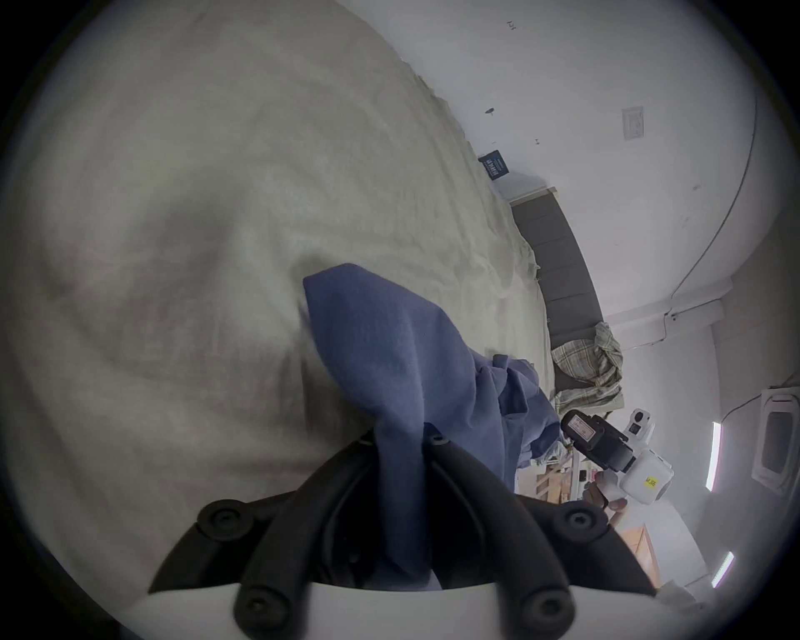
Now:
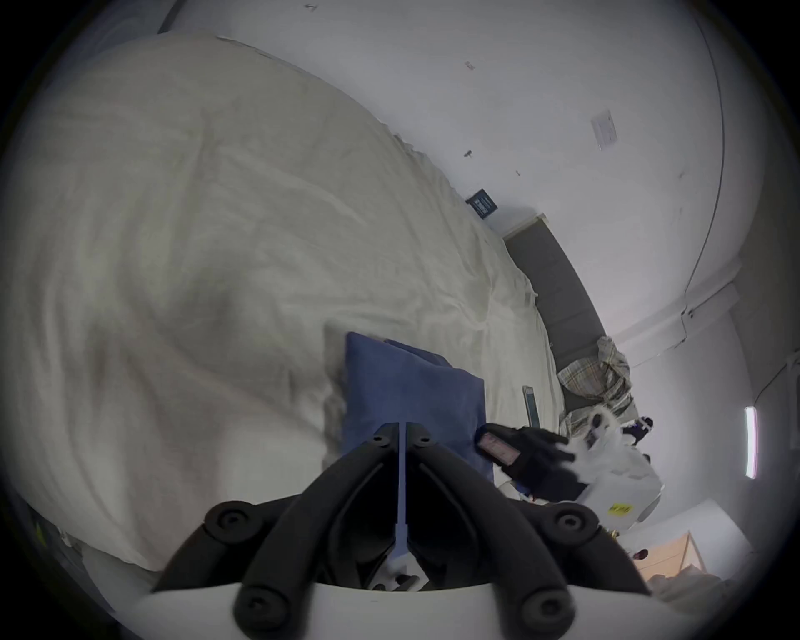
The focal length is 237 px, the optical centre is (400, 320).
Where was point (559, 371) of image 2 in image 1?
[553, 349]
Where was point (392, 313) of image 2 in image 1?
[435, 266]
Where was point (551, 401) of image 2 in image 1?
[544, 378]
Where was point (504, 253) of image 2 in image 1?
[511, 219]
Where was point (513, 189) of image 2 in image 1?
[529, 156]
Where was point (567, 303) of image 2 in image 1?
[568, 281]
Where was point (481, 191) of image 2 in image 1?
[496, 152]
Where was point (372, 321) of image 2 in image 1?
[415, 274]
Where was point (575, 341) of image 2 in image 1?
[572, 321]
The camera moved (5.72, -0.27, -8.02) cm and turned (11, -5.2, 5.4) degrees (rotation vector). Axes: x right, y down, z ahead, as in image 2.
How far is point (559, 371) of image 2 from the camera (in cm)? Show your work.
Same point in image 1: (553, 349)
Lens distortion: too large to triangulate
Estimated depth ≈ 85.9 cm
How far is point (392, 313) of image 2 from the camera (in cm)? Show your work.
Same point in image 1: (435, 266)
Lens distortion: small
Without the rotation = (435, 266) rotated by (-11, 5.2, -5.4) degrees = (453, 308)
Disparity in x = 453 - 392 = 61 px
Pixels from centre = 453 - 400 = 53 px
Depth = (focal length × move right - pixels from centre × move ahead) / disparity = (237 × 5.72 - 53 × (-8.02)) / 61 = (1355.64 - (-425.06)) / 61 = 1780.7 / 61 = 29.2 cm
